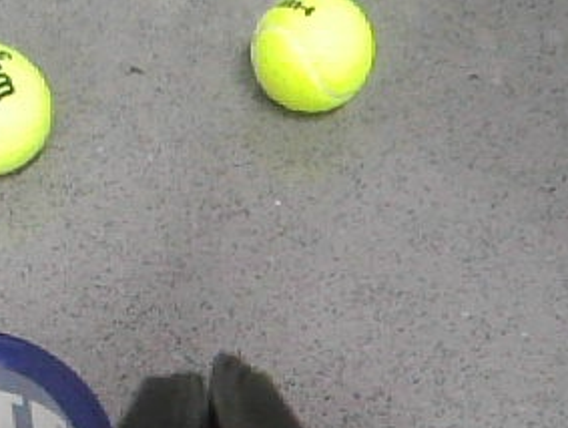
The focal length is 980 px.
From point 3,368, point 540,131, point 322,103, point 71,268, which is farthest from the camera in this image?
point 540,131

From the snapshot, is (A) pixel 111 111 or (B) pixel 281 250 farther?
(A) pixel 111 111

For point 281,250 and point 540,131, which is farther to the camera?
point 540,131

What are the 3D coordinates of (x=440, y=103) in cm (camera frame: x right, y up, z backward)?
(9.1, 6.5, -58.7)

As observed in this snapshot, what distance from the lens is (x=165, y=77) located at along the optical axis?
57.1cm

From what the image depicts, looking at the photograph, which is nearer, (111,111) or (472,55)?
(111,111)

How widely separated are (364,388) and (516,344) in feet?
0.270

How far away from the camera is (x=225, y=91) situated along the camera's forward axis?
57.1 centimetres

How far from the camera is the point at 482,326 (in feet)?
1.635

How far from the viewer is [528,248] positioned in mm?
532

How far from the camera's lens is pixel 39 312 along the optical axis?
0.468m

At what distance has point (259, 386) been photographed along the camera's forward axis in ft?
0.379

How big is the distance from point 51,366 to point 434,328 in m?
0.304

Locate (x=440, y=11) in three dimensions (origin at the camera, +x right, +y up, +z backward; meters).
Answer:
(0.099, 0.129, -0.637)

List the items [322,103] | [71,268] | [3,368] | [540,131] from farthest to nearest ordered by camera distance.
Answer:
[540,131]
[322,103]
[71,268]
[3,368]

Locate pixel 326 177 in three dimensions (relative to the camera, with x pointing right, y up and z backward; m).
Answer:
(0.023, 0.020, -0.542)

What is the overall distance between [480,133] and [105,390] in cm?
26.6

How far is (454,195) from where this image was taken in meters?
0.547

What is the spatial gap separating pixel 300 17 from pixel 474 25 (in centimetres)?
15.7

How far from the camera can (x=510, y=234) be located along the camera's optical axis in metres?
0.536

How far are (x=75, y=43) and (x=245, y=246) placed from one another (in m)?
0.173

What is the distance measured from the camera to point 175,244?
503 mm

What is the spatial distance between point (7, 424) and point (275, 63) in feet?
1.110
